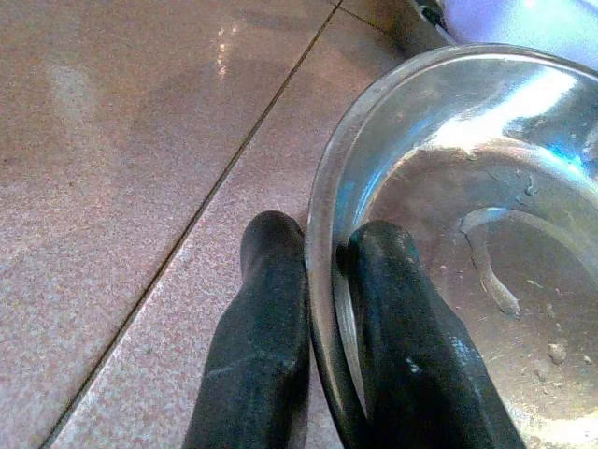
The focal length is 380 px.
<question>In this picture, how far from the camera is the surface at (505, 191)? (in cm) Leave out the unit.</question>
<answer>14.8</answer>
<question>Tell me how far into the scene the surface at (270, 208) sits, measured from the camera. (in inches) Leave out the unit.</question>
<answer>5.2</answer>
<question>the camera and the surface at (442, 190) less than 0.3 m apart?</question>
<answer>Yep</answer>
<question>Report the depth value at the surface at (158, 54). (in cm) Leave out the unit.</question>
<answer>16.1</answer>
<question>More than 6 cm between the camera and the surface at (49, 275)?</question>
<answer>Yep</answer>
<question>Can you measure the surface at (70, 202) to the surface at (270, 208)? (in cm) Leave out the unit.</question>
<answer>6.1</answer>
